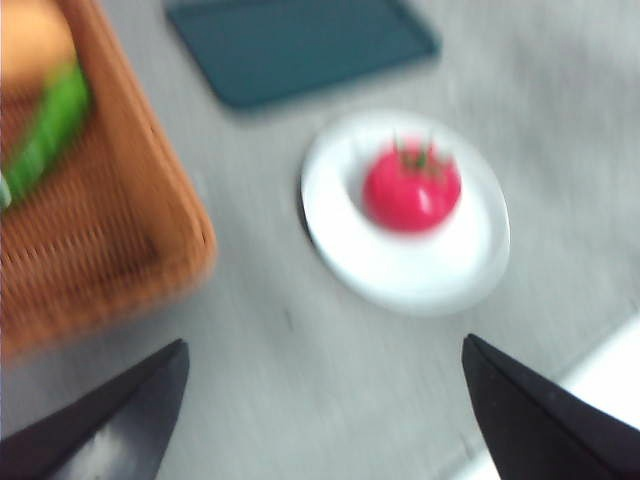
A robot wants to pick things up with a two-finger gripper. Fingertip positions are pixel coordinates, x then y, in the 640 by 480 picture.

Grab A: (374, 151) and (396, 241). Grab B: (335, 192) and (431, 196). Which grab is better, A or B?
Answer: A

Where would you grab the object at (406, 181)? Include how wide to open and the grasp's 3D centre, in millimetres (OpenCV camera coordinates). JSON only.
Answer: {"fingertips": [[364, 163], [450, 227]], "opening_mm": 90, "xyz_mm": [67, -39, 383]}

